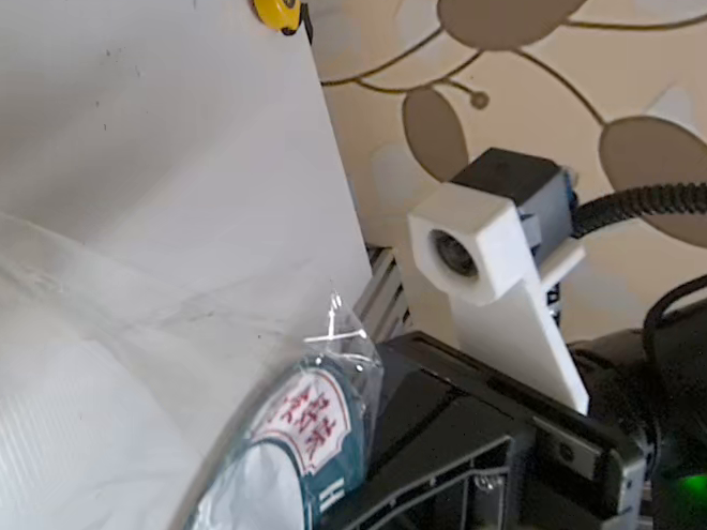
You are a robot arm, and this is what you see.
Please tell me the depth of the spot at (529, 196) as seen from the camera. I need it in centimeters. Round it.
27 centimeters.
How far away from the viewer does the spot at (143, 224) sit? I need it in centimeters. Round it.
Estimated at 45 centimeters.
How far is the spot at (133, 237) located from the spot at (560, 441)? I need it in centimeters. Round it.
About 27 centimeters, straight-line.
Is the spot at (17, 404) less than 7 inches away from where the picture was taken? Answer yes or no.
no
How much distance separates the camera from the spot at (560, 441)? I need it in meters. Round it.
It's 0.29 meters away.
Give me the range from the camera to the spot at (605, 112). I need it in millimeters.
Depth: 699 millimeters.
